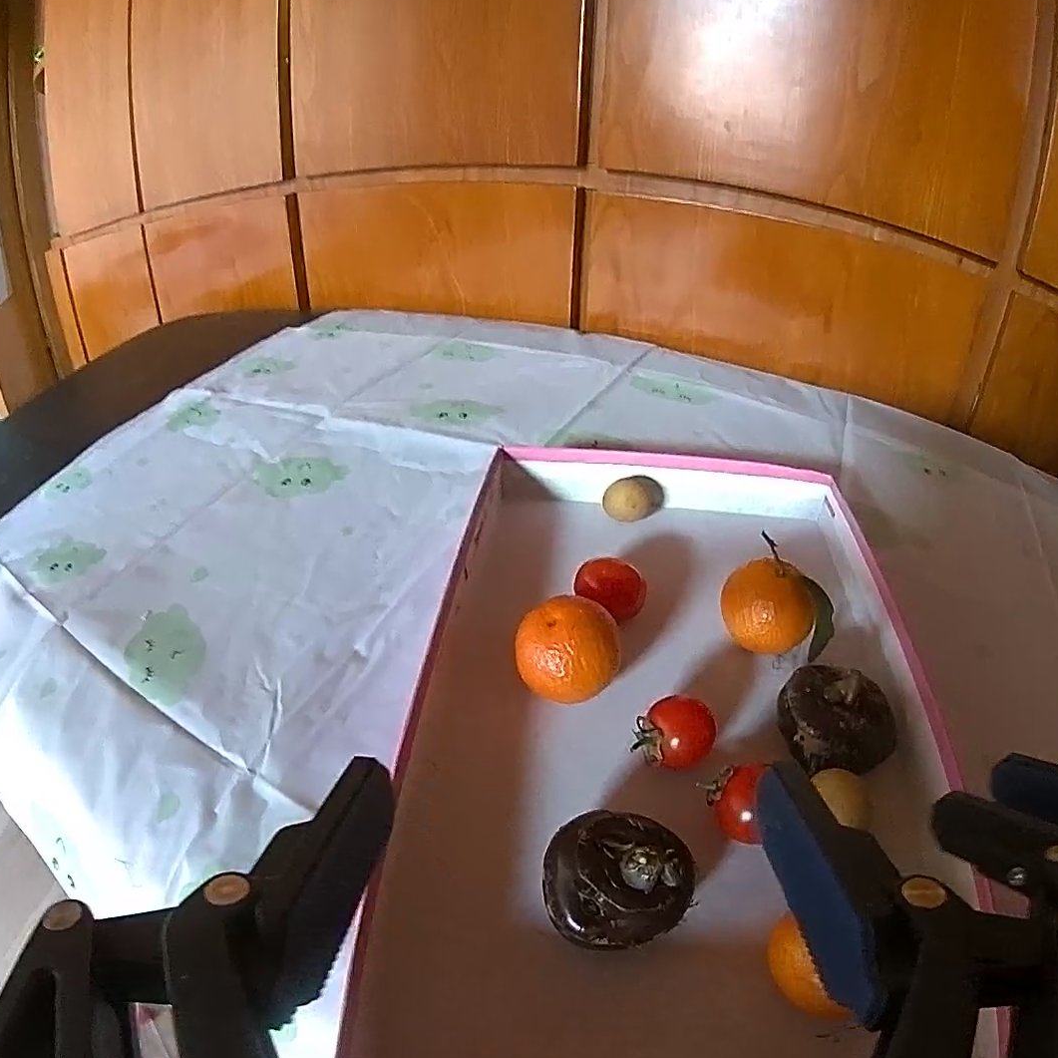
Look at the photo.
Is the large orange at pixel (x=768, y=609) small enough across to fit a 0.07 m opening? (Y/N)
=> Y
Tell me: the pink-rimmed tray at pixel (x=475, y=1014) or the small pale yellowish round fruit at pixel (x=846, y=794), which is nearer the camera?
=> pink-rimmed tray
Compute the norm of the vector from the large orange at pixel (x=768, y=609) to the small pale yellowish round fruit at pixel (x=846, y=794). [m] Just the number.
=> 0.084
